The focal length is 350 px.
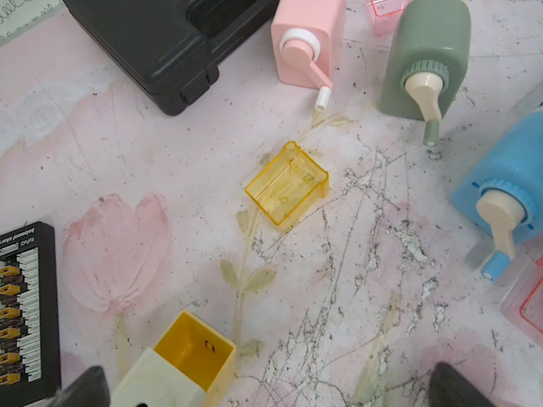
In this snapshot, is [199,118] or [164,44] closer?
[164,44]

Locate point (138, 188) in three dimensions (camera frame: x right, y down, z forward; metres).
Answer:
(-0.133, -0.014, 0.341)

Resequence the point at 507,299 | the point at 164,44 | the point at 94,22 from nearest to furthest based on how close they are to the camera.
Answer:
the point at 507,299 → the point at 164,44 → the point at 94,22

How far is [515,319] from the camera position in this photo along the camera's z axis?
0.258 m

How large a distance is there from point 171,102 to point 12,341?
236 mm

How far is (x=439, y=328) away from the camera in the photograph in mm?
264

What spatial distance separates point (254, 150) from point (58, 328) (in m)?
0.227

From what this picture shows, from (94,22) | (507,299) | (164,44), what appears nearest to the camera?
(507,299)

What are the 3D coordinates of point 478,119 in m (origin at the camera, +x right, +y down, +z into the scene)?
(0.188, -0.072, 0.313)

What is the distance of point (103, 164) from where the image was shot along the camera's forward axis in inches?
14.03

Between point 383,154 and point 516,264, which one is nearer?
point 516,264

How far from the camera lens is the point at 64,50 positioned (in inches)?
16.61

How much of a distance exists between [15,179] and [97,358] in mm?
208

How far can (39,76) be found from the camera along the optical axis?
412 millimetres

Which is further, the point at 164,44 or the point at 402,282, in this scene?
the point at 164,44

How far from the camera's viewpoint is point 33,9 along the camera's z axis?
0.464 metres

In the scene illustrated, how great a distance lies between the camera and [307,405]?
0.260 m

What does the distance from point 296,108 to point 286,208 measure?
0.101 meters

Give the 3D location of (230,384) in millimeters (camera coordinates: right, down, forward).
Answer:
(-32, 130, 271)

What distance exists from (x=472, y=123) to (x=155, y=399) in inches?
12.74

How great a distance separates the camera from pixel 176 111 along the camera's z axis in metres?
0.350

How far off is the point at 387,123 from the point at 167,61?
211 mm

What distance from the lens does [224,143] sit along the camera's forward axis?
1.126ft
